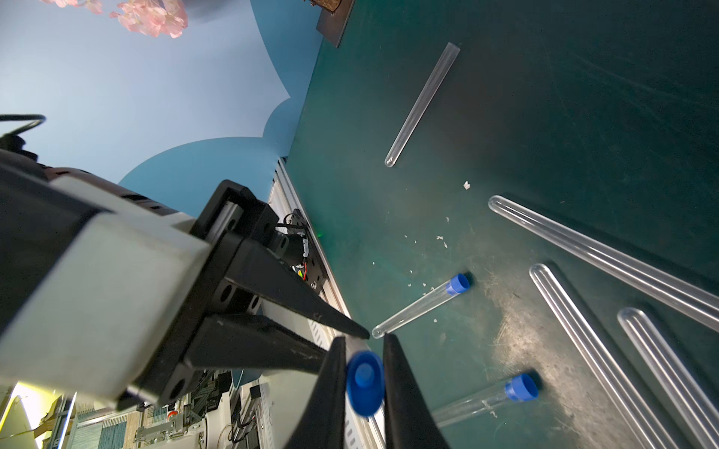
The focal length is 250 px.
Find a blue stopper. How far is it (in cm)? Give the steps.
Position in the image: (520, 388)
Opposite edges: (507, 396), (534, 383)
Apparent span = sqrt((534 - 507)**2 + (396 - 383)**2) = 30 px
True span ~ 2.3 cm
Distance from the camera = focal length * true span / apparent span = 250 * 2.3 / 30 = 19.2 cm
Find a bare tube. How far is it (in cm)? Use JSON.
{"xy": [548, 226], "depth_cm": 19.8}
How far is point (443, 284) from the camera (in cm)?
27.0
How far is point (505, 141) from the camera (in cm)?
23.0
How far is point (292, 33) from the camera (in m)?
0.56
